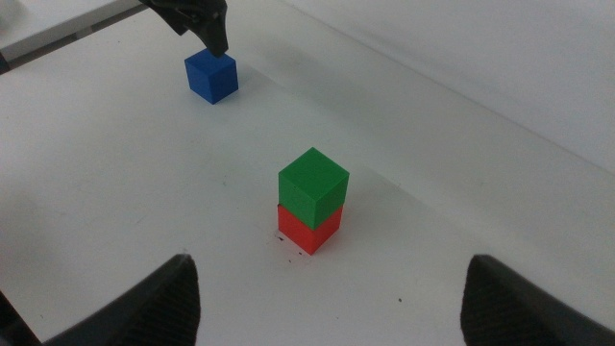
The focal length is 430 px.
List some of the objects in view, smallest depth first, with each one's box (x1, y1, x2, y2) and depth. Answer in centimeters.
green cube: [279, 148, 349, 230], 40.6 cm
red cube: [278, 205, 343, 255], 46.1 cm

